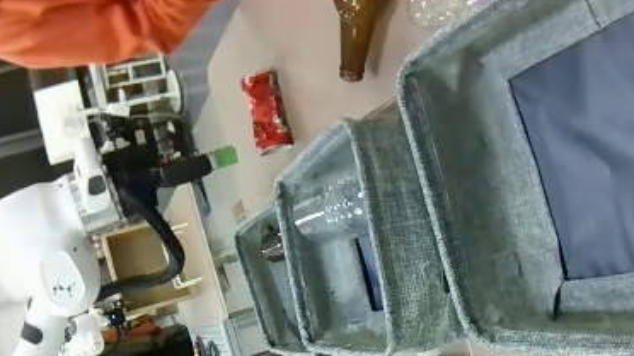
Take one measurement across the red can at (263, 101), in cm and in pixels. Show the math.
Physical size ≈ 11.7 cm
Opposite edges: (257, 74), (276, 148)
Apparent size = √((276 - 257)² + (148 - 74)²) = 76 px
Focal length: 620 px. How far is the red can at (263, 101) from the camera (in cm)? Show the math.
Distance from the camera = focal length × physical size / apparent size = 620 × 11.7 / 76 = 95.4 cm
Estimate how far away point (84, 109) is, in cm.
481.8
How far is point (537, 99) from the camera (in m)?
0.422
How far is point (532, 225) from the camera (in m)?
0.462
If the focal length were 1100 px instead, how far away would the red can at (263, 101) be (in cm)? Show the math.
Distance from the camera = focal length × physical size / apparent size = 1100 × 11.7 / 76 = 169.3 cm
